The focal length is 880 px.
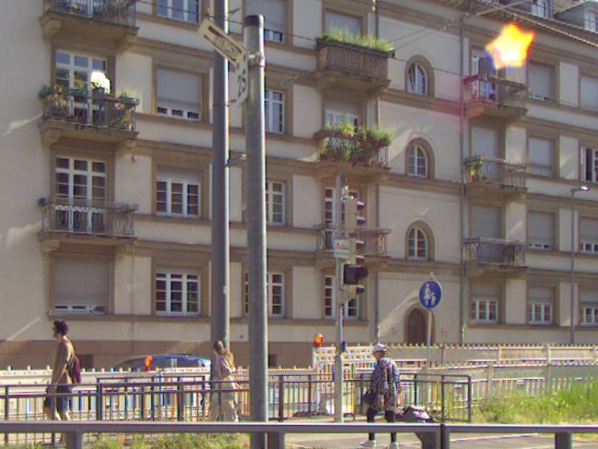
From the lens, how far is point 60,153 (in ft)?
89.9

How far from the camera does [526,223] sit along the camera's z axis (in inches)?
1622

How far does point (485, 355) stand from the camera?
2433 cm

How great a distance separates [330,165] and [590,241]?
16866 mm

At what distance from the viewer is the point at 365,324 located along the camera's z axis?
3435 cm

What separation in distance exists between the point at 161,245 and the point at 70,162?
3947 mm

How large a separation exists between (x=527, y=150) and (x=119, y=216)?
20969mm

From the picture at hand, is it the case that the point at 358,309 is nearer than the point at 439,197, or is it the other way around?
the point at 358,309

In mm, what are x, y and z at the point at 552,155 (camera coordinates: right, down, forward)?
(11019, -2801, 42447)

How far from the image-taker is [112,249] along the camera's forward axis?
27601 mm

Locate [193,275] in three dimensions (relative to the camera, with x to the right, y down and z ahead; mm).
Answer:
(-3587, 1621, 29796)

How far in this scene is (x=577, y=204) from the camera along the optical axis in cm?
4344

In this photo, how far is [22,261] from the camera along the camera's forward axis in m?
25.6

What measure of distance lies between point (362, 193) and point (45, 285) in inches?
537

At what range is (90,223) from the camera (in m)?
27.9

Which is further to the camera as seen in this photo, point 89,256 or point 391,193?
point 391,193

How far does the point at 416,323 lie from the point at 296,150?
8847 millimetres

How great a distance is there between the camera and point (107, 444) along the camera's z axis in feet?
37.8

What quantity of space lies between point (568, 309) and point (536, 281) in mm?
2312

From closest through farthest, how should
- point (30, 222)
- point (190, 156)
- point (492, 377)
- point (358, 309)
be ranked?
point (492, 377) < point (30, 222) < point (190, 156) < point (358, 309)

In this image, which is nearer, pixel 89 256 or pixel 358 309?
pixel 89 256

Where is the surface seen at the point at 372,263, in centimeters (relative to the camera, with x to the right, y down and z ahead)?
(268, 146, 3471)

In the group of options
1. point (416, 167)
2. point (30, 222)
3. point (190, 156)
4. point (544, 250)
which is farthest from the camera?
point (544, 250)
